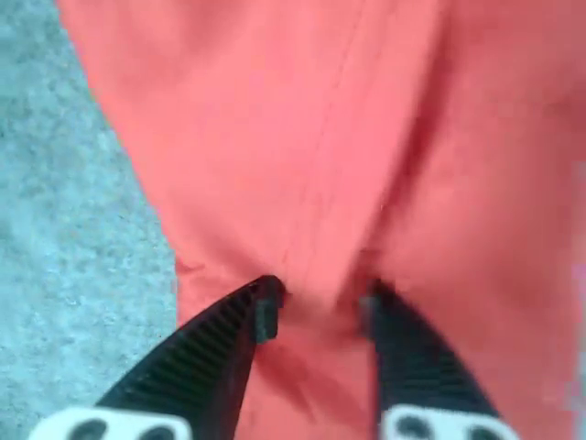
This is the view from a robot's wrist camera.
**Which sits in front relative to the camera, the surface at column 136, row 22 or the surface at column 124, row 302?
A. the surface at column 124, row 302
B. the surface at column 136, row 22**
B

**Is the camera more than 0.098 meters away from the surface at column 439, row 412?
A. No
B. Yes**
A

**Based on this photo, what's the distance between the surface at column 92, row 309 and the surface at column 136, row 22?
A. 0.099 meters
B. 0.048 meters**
A

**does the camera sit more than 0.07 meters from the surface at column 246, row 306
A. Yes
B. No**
A

